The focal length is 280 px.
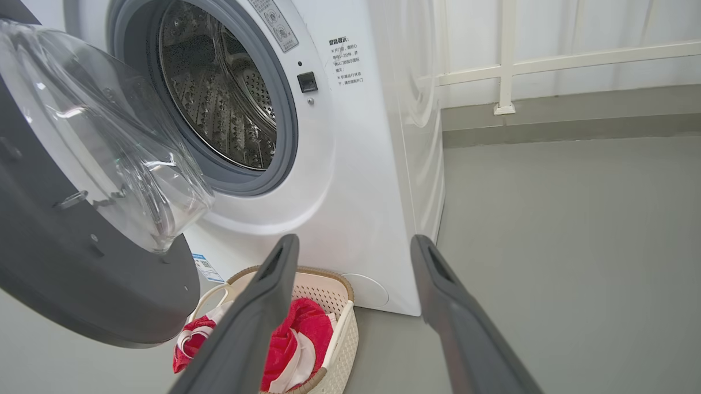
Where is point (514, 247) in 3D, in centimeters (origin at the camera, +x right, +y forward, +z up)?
(38.4, 66.6, -11.8)

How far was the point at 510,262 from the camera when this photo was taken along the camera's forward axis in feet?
2.08

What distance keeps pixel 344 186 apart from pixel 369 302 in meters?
0.29

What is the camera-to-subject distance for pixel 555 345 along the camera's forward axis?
0.47 m

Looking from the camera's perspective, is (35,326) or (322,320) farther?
(35,326)

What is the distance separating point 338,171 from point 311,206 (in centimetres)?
10.9

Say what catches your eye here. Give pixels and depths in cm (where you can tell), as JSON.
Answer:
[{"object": "door", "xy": [47, 278]}, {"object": "basket", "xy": [346, 329], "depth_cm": 45.2}, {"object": "steel drum", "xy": [220, 105], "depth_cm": 70.7}, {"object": "grey rubber ring", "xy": [291, 133]}]

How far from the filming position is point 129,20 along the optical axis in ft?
1.30

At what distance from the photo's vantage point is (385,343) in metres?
0.55

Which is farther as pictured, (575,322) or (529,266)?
(529,266)

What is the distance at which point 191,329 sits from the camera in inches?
18.72

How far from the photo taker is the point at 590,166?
0.83 m

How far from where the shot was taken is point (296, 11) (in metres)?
0.31

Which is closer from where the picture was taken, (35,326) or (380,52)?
(380,52)

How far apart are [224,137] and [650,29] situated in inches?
53.54

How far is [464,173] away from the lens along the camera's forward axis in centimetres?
96.6

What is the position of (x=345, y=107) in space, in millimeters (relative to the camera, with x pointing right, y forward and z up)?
(-7, 347, 111)

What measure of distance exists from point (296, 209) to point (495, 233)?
0.51m
